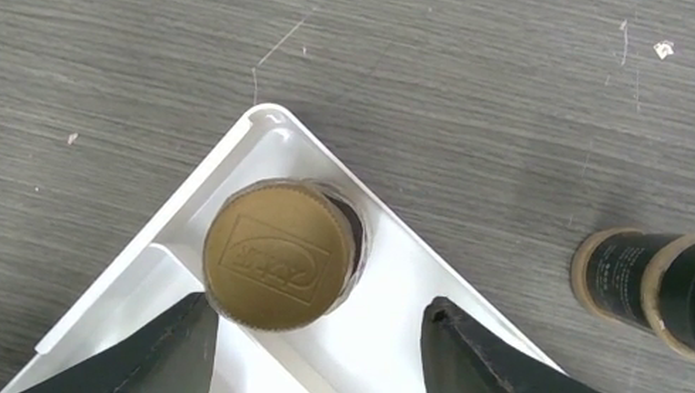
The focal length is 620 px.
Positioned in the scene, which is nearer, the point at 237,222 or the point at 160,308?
the point at 237,222

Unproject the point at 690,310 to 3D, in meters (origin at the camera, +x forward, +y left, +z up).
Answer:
(0.168, -0.093, -0.031)

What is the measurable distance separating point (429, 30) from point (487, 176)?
0.224 feet

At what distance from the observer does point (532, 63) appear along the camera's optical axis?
0.889 ft

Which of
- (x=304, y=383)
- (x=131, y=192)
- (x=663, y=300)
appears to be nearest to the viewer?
(x=663, y=300)

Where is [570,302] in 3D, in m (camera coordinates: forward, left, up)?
(0.266, -0.097, -0.046)

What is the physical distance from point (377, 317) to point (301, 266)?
156 mm

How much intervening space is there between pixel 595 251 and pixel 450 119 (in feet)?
0.266

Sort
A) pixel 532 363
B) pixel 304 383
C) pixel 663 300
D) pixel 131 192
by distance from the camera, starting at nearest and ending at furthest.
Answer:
pixel 532 363 → pixel 663 300 → pixel 304 383 → pixel 131 192

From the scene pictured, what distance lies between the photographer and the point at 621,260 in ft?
0.726

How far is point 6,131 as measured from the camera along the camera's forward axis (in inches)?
10.86

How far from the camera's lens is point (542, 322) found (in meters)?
0.266

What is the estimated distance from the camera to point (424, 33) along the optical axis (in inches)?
10.73

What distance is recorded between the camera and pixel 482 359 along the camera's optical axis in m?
0.098

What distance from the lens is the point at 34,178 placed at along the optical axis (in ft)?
0.901

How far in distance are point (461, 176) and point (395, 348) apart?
8.0cm

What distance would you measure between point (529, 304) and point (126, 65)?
0.207 m

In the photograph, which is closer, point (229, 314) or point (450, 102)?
point (229, 314)

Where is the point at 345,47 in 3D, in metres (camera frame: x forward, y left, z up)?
(0.273, 0.001, 0.065)

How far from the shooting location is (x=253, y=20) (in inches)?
10.82

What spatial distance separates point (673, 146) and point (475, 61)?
0.092m

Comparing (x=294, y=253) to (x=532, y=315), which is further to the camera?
(x=532, y=315)

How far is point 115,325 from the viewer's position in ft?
0.880
